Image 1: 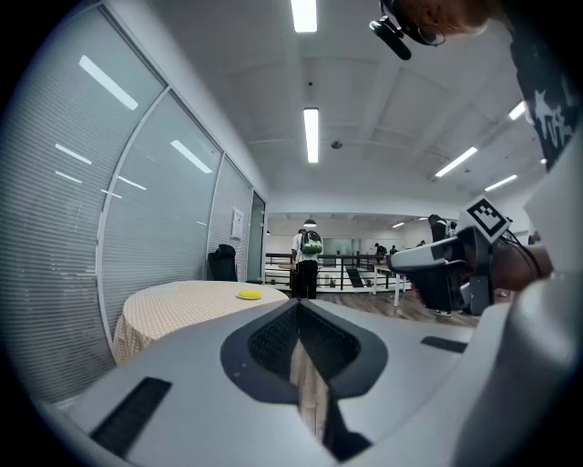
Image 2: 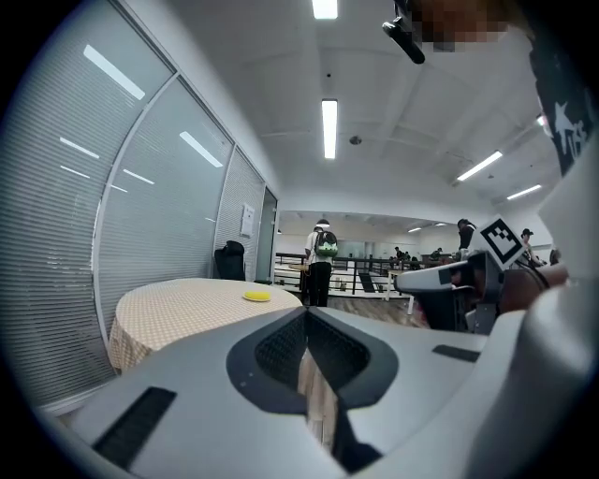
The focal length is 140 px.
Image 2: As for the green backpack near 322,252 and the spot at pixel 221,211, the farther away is the green backpack near 322,252.
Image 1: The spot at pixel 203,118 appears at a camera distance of 1.1 meters.
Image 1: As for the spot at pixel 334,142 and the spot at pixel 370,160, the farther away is the spot at pixel 370,160.
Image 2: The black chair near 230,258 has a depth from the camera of 1.5 meters.
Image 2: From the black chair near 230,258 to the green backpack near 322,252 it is 1.2 meters.
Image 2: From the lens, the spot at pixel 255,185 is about 2.2 meters away.
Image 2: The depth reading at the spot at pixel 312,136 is 2.6 meters.
